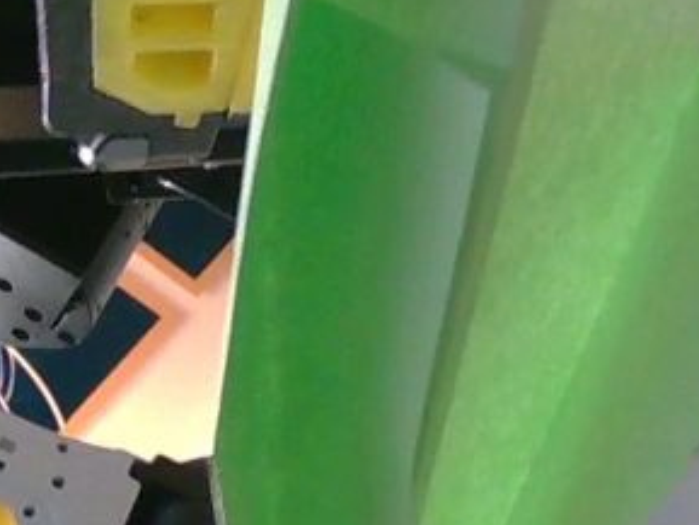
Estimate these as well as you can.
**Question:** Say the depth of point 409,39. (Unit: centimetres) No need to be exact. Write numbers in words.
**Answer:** seven centimetres

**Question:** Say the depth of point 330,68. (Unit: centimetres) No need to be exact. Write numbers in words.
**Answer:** seven centimetres

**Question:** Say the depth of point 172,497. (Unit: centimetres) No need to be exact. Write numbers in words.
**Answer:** forty-nine centimetres

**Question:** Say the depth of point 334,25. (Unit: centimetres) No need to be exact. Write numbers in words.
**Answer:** seven centimetres

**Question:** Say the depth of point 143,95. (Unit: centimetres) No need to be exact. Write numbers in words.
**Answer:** twelve centimetres

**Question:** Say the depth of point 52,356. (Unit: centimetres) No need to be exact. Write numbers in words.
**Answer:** eighty centimetres

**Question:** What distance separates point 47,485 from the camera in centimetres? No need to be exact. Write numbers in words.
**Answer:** forty-six centimetres

